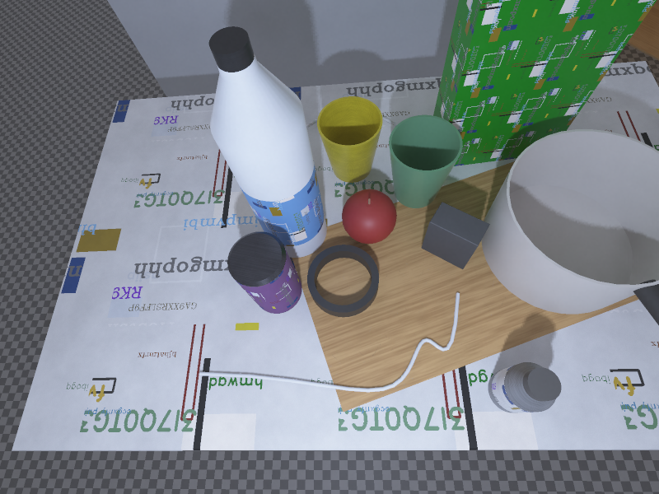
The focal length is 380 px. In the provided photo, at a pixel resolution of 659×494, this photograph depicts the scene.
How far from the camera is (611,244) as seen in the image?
507 millimetres

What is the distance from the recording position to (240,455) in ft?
3.421

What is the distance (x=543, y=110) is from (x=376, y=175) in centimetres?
23.6

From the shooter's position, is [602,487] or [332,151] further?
[602,487]

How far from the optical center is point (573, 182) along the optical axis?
21.00 inches

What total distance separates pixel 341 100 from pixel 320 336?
1.064 feet

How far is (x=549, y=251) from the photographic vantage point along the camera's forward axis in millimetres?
511

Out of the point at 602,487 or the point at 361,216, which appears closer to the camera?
the point at 361,216

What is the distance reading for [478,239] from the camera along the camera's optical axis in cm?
44.7

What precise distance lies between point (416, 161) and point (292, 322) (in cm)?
29.4

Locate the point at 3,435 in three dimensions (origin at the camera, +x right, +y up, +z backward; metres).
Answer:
(-0.963, -0.559, -1.119)

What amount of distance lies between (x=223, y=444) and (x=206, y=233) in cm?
29.0

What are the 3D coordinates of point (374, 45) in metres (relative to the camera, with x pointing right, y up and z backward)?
(0.095, 0.427, -0.802)

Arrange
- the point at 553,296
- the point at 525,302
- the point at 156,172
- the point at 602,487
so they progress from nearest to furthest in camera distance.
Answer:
the point at 553,296, the point at 525,302, the point at 156,172, the point at 602,487

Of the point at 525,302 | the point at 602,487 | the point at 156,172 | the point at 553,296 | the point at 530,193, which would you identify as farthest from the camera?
the point at 602,487

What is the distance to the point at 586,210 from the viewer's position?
1.741 ft

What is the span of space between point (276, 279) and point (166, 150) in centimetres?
38.3

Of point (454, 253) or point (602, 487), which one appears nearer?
point (454, 253)

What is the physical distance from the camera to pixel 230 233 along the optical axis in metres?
0.570

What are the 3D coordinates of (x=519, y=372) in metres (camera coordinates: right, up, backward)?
(0.193, -0.128, -0.384)

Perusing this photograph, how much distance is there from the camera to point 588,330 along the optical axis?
469mm

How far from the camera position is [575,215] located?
529 mm

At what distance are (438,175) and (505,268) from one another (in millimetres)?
143
